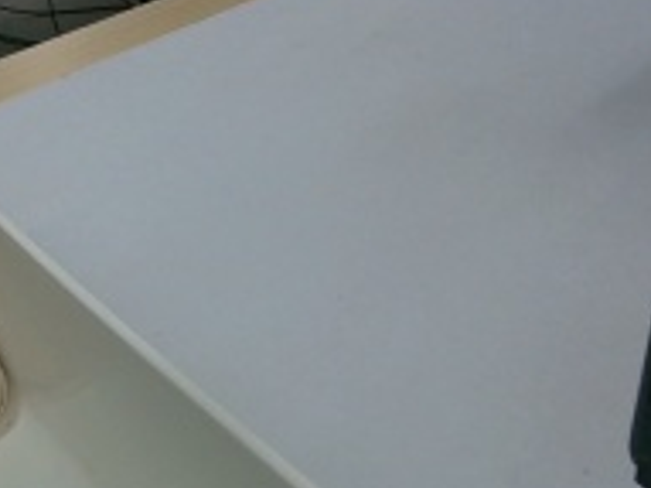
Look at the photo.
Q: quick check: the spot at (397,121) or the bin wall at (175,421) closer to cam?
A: the bin wall at (175,421)
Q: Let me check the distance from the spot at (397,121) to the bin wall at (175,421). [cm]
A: around 29.9 cm
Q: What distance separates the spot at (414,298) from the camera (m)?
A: around 0.311 m
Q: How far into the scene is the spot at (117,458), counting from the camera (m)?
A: around 0.193 m
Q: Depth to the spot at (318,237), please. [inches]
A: around 13.3 in
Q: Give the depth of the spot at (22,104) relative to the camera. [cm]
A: around 41.7 cm
